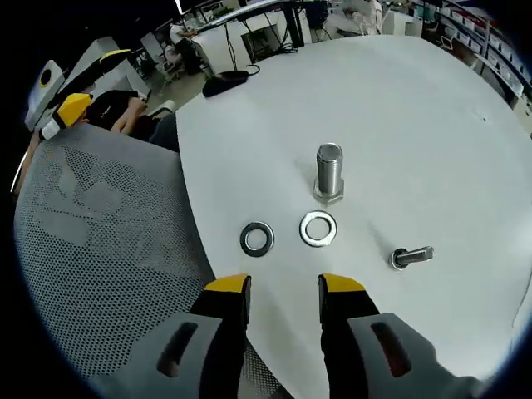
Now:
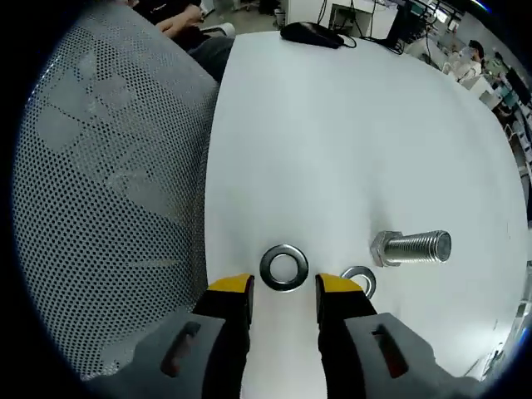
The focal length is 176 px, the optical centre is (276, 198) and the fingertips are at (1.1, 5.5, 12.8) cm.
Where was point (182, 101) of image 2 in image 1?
[160, 180]
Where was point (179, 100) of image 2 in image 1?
[157, 180]
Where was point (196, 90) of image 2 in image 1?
[165, 168]
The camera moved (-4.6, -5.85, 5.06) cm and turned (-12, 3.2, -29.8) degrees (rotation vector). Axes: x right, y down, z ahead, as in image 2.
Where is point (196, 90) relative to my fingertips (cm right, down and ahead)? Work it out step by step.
In image 1: (165, 168)
Lens distortion: too large to triangulate
Estimated depth ≈ 15.5 cm
Right of the camera ≈ -8.9 cm
Down from the camera ≈ -12.2 cm
Offset = (right, down, depth) − fingertips = (-8.9, -12.2, 15.5) − (1.1, 5.5, 12.8) = (-10.0, -17.7, 2.7) cm
Is that point where the fingertips would close? no
